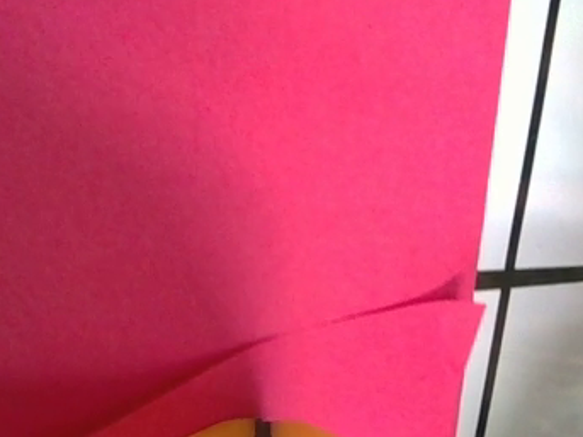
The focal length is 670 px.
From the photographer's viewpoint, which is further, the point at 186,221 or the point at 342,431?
the point at 342,431

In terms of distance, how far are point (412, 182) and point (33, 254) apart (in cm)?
6.3

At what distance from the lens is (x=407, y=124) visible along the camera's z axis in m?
0.107

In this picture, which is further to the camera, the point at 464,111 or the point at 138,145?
the point at 464,111

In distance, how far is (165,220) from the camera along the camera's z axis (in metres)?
0.080

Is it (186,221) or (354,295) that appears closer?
(186,221)

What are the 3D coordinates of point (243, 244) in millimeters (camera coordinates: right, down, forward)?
(-6, 3, 89)

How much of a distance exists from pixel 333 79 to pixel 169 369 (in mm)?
45

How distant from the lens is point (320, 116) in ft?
0.309

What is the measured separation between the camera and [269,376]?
0.096 metres

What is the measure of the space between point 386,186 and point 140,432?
0.052 meters

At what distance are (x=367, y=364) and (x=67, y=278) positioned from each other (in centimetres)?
5.6

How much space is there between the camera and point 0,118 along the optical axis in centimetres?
6.5

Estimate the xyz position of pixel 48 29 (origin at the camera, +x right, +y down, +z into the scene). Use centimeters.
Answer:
(-2.5, -1.9, 6.7)

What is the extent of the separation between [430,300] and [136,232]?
2.42 inches

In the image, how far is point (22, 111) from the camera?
66 millimetres

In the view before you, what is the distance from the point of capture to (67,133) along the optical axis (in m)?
0.070

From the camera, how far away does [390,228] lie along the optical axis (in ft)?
0.358

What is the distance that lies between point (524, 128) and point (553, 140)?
1.2 centimetres

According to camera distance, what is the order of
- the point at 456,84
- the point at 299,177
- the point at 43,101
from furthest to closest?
the point at 456,84, the point at 299,177, the point at 43,101

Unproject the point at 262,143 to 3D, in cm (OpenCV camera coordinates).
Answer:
(-0.4, -1.0, 8.8)

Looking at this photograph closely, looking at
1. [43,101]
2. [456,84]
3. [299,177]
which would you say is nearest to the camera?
[43,101]

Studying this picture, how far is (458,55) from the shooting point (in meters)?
0.113
